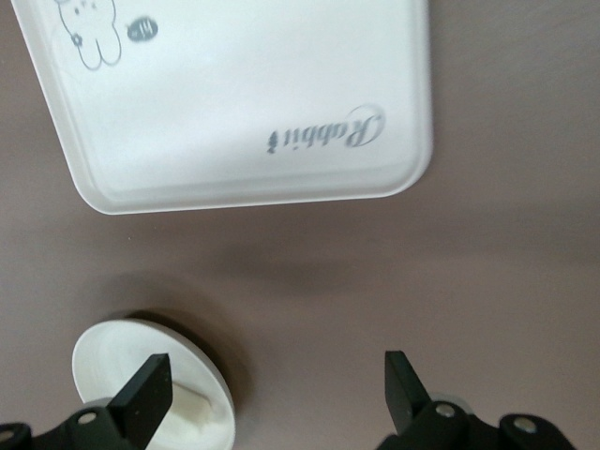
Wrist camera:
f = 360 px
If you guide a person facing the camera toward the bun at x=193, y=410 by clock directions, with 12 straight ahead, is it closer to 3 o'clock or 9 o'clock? 3 o'clock
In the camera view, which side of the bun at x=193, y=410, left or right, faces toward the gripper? right
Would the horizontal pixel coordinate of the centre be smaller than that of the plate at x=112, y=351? no
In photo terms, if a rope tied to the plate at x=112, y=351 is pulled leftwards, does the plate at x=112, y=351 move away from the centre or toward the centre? away from the centre
